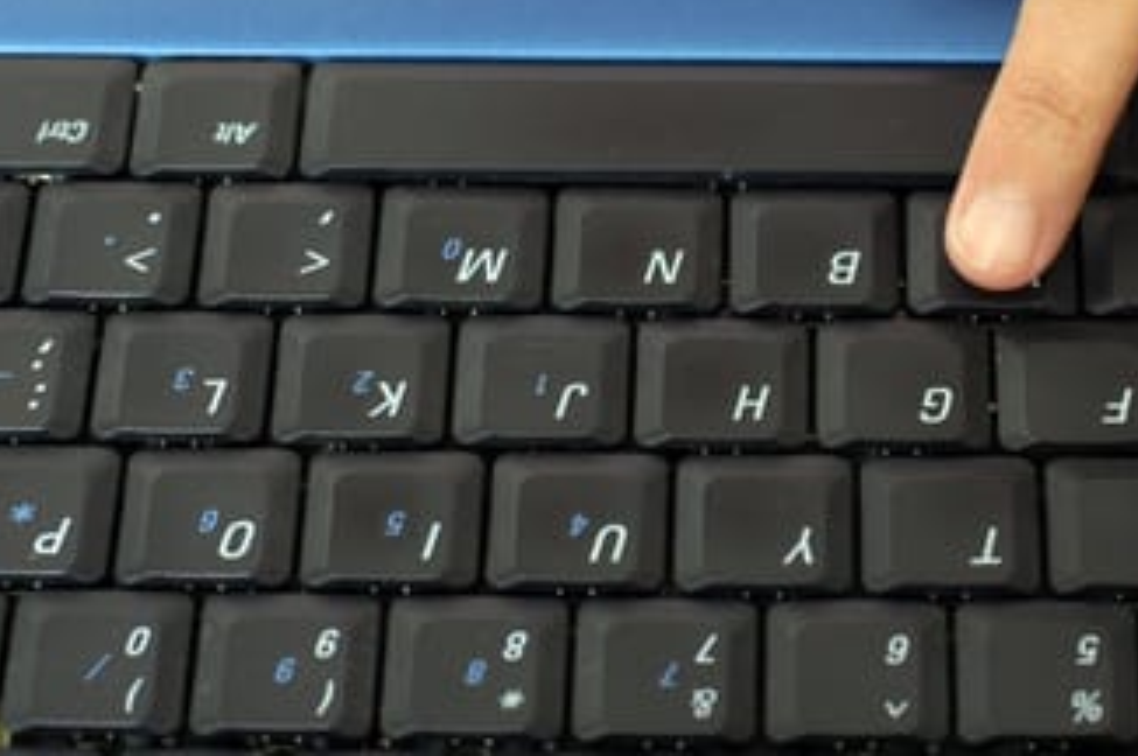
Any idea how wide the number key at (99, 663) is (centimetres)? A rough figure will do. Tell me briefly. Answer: Looks like 2 cm.
